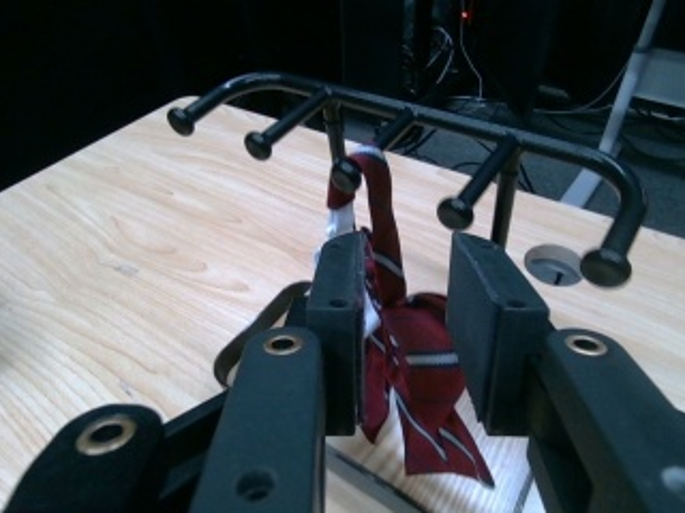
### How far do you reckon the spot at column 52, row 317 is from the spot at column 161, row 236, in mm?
113 millimeters

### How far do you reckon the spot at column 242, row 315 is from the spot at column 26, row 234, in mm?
265 millimeters

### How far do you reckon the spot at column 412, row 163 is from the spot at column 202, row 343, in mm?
284 millimeters

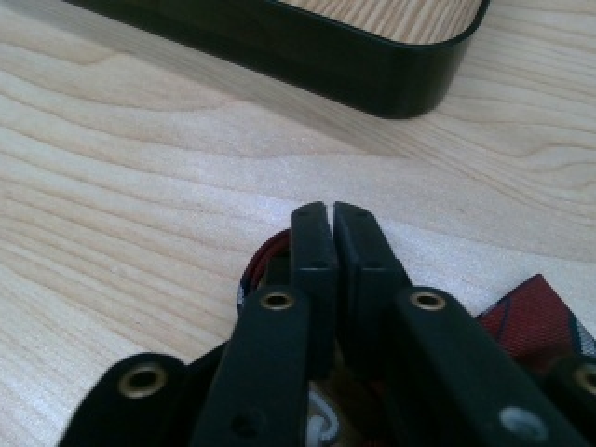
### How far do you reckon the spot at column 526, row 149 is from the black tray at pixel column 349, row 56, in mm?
63 millimeters

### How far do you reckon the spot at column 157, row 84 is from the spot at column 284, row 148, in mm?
54 millimeters

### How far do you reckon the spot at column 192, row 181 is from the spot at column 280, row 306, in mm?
69 millimeters

